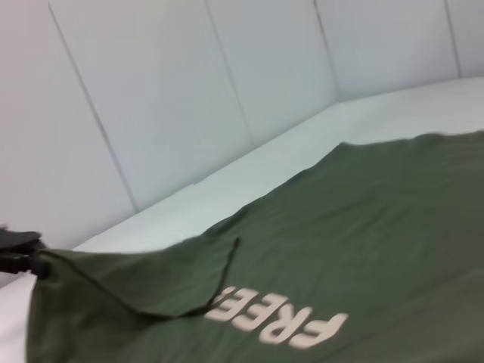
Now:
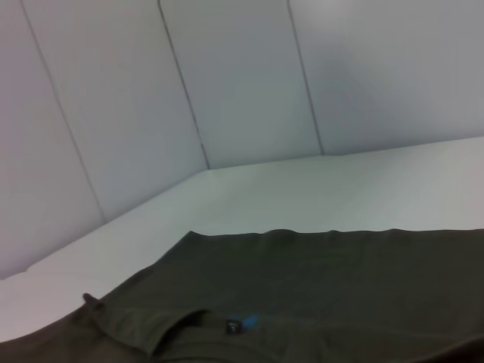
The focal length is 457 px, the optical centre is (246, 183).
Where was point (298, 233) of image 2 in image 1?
[445, 135]
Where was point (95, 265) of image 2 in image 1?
[261, 172]
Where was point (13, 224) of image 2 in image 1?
[192, 144]
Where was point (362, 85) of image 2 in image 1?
out of view
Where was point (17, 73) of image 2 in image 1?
[190, 18]
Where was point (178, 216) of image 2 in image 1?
[323, 136]
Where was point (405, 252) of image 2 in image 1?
out of view
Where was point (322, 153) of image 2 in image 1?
[459, 76]
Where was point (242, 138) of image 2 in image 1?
[376, 68]
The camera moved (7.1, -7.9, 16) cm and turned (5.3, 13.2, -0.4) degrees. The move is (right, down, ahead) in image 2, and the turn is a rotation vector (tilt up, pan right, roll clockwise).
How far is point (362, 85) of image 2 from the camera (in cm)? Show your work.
In image 1: out of view, so can't triangulate
Estimated depth ≈ 100.1 cm
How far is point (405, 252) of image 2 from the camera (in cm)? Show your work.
In image 1: out of view, so can't triangulate
Estimated depth ≈ 55.1 cm
